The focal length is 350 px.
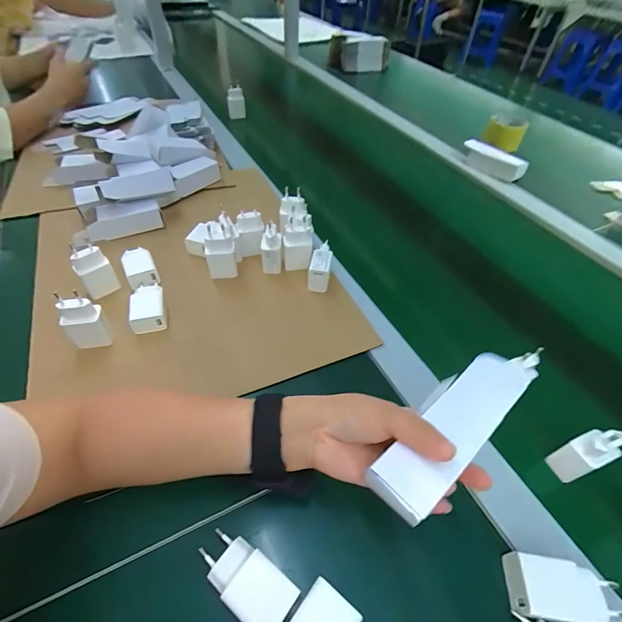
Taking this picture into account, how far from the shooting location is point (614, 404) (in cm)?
65.7

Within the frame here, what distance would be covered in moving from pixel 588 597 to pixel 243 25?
1.962 meters

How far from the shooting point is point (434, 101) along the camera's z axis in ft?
4.237

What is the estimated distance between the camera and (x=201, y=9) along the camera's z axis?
189.2 centimetres

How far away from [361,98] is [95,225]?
3.438 ft

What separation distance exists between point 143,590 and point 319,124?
1.413 metres

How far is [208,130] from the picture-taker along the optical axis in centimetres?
71.2

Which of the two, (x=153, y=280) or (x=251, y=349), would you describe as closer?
(x=153, y=280)

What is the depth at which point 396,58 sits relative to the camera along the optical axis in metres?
1.246

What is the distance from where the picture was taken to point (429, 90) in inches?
50.42

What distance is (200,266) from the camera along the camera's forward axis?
1.840 ft

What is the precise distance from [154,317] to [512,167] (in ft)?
2.370

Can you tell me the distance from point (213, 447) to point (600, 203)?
2.897 ft

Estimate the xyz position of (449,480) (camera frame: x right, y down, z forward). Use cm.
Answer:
(8.7, 10.7, 21.8)

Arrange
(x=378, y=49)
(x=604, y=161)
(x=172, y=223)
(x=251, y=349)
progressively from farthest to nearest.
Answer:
(x=378, y=49), (x=604, y=161), (x=251, y=349), (x=172, y=223)

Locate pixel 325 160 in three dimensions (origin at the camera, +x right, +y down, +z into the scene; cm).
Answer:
(5.8, -64.2, 152.0)

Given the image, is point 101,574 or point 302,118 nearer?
point 101,574

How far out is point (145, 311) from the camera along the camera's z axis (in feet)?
1.343

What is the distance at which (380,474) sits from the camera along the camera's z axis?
0.741ft

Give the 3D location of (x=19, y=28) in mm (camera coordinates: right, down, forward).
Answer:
(-1109, -1067, 1340)

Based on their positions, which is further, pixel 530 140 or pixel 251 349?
pixel 530 140

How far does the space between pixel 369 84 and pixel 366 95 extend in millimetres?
32

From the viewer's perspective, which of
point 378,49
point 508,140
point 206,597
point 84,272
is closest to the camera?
point 206,597
